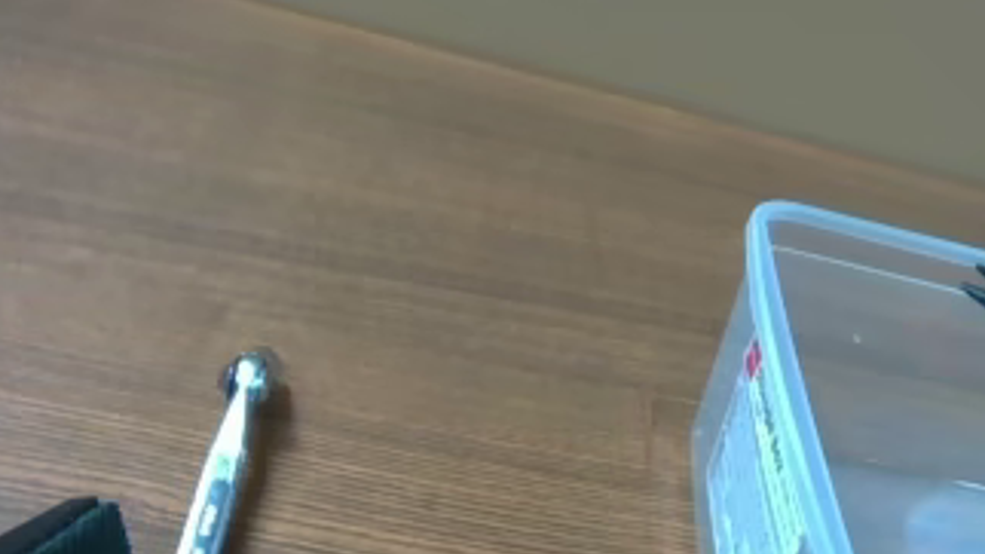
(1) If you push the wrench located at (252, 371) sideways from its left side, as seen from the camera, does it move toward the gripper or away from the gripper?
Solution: toward the gripper
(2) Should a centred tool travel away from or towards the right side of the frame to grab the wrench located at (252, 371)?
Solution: away from
